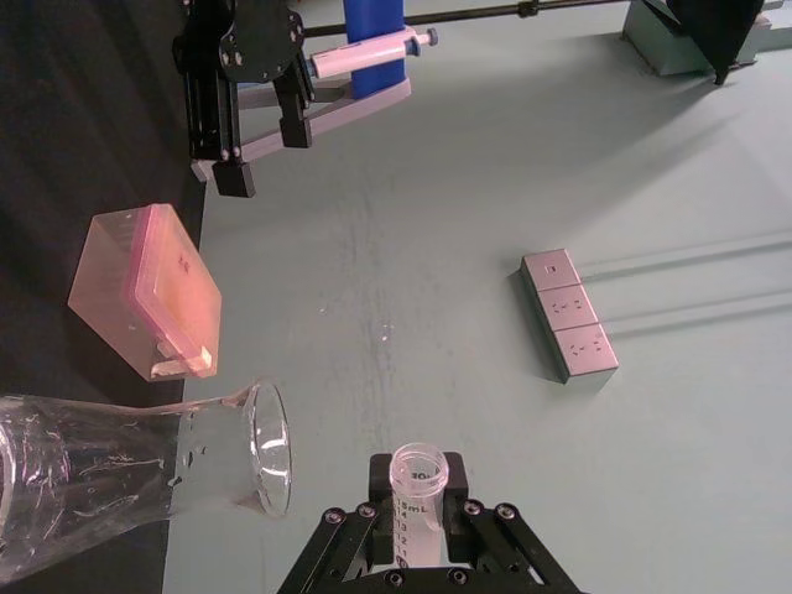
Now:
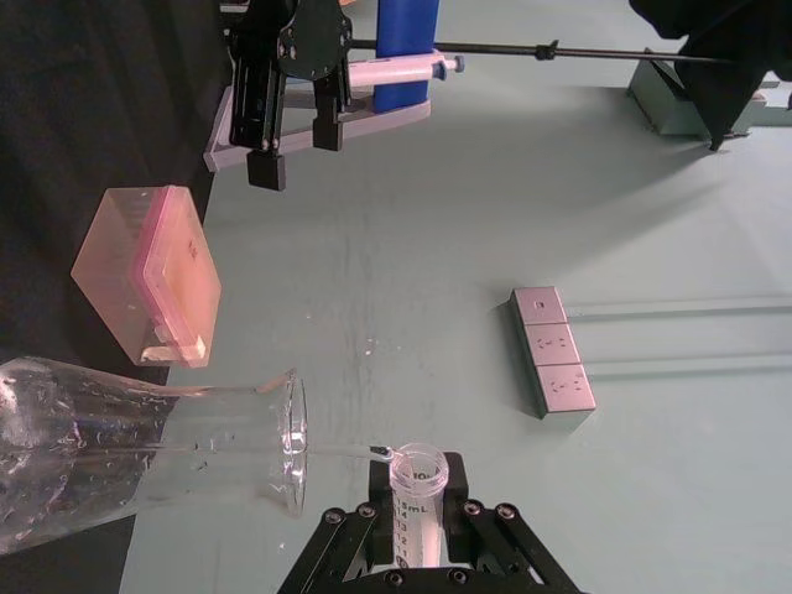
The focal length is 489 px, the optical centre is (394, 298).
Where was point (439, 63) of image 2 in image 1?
[412, 39]
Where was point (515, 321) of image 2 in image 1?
[528, 288]
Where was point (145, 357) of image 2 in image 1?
[155, 373]
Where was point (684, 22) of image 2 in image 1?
out of view
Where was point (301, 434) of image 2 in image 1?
[283, 438]
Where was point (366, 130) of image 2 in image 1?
[346, 119]
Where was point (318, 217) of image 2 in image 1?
[320, 210]
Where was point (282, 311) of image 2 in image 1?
[296, 308]
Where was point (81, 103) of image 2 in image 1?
[53, 136]
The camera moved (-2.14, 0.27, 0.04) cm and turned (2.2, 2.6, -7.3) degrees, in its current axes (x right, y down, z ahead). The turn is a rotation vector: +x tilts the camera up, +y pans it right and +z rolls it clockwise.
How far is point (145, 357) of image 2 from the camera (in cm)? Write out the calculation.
In image 1: (155, 373)
Lens distortion: small
With the camera's turn undone = (155, 373) rotated by (-2.2, -2.6, 7.3) degrees = (116, 361)
Parallax in x = 116 - 145 = -29 px
Pixels from centre = 116 - 394 = -278 px
Depth = (focal length * move right - pixels from centre * move ahead) / parallax = (489 * (-2.14) - (-278) * 0.04) / (-29) = (-1046.46 - (-11.12)) / (-29) = -1035.34 / (-29) = 35.7 cm
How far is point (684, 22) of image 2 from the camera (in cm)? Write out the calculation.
In image 1: out of view, so can't triangulate
Depth ≈ 118.6 cm
